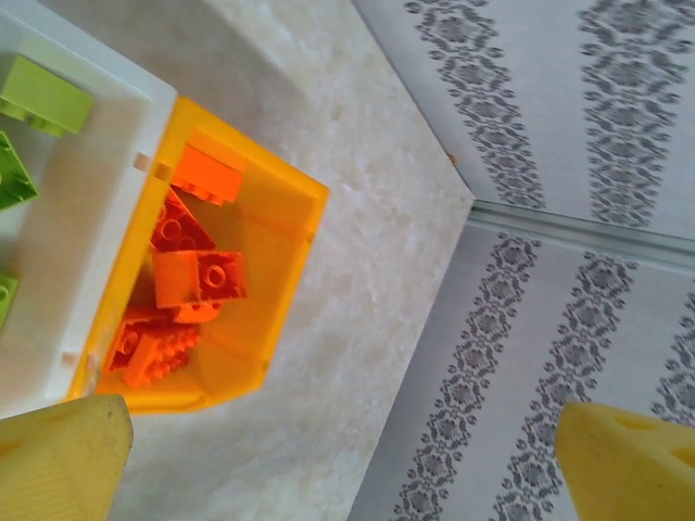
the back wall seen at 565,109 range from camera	41.0 cm.
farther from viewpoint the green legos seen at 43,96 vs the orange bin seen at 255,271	The orange bin.
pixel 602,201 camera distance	55.9 cm.
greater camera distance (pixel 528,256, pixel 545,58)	Pixel 528,256.
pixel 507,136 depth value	49.8 cm.
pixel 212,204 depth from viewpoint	29.3 cm.
